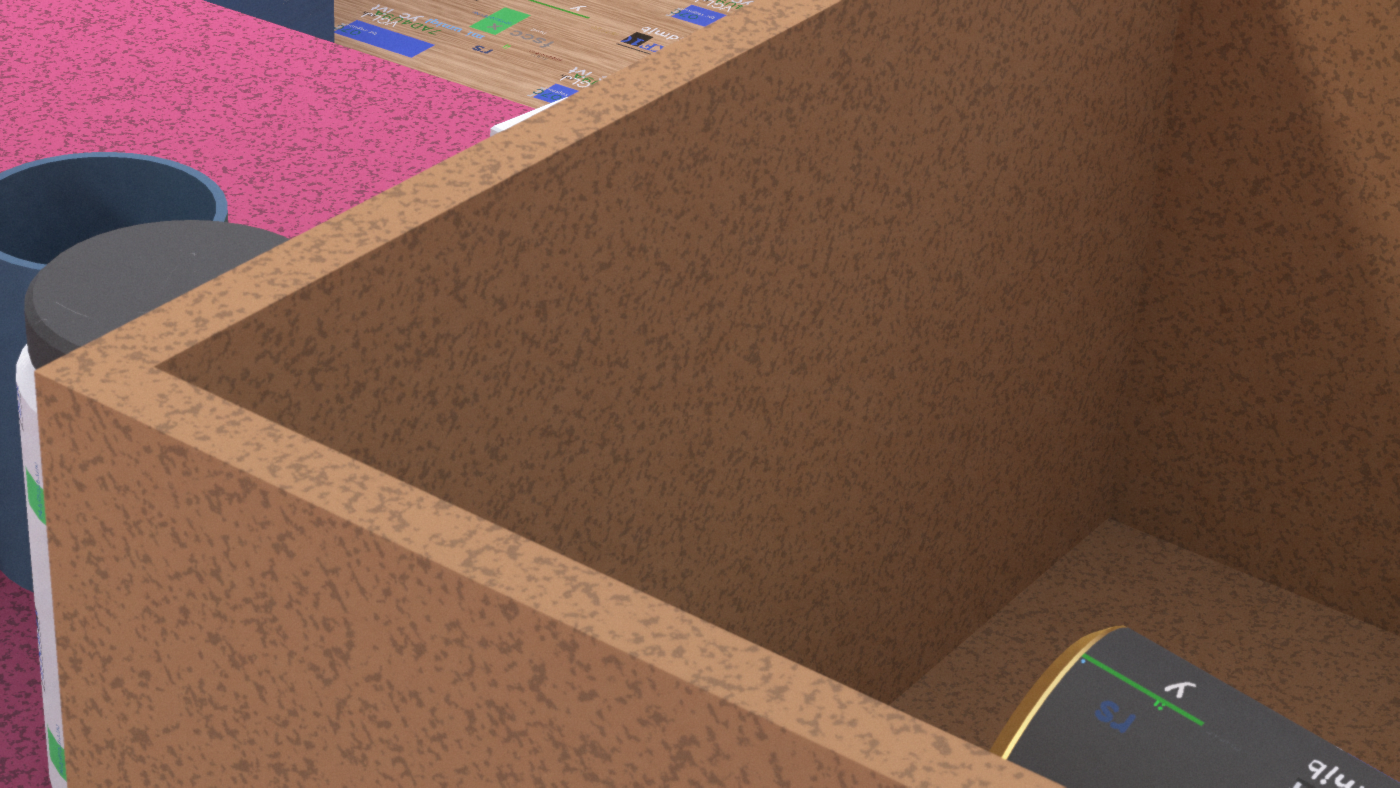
Depth-wise, the surface at (403, 151) exceeds the surface at (1339, 135) by 291 millimetres.
The surface at (619, 21) is at a depth of 2776 millimetres.
Between the surface at (415, 258) and the surface at (1030, 587), the one more in the foreground is the surface at (415, 258).
The estimated distance from the surface at (1281, 379) to the surface at (1339, 135) is 75 millimetres.
The surface at (222, 164) has a depth from the camera of 1043 millimetres.
